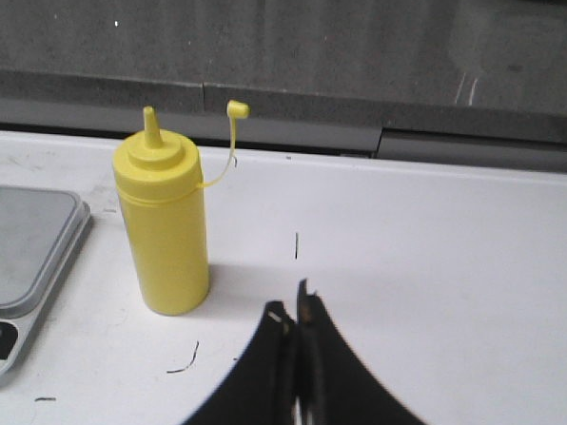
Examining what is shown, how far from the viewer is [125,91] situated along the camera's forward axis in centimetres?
55.7

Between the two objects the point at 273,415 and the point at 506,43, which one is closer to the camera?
the point at 273,415

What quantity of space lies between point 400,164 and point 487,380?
0.983ft

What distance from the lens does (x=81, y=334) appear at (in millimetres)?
410

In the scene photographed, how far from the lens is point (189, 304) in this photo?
1.401 feet

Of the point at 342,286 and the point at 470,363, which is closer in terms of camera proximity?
the point at 470,363

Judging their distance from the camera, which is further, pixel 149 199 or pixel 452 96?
pixel 452 96

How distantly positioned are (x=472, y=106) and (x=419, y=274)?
221 millimetres

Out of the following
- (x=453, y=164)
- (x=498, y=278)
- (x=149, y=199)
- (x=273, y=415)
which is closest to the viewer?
(x=273, y=415)

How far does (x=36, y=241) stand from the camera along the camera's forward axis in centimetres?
43.4

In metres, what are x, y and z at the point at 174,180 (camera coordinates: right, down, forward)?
(-0.075, -0.022, 0.321)

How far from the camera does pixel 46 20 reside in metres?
0.640

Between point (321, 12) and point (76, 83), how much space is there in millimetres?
395

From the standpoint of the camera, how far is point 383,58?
636mm

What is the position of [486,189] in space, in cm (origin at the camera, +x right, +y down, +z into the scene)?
(25.7, -2.9, 59.3)

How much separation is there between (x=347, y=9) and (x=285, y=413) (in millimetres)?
785

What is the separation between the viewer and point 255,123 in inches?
23.67

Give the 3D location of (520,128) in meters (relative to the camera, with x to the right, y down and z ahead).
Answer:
(0.288, -0.102, 0.571)

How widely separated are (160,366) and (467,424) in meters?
0.253

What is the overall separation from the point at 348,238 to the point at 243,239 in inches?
4.58

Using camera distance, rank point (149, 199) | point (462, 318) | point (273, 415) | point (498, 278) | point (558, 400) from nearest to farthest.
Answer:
point (273, 415) < point (149, 199) < point (558, 400) < point (462, 318) < point (498, 278)

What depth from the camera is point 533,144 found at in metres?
0.606

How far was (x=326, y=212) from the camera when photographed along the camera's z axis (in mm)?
544
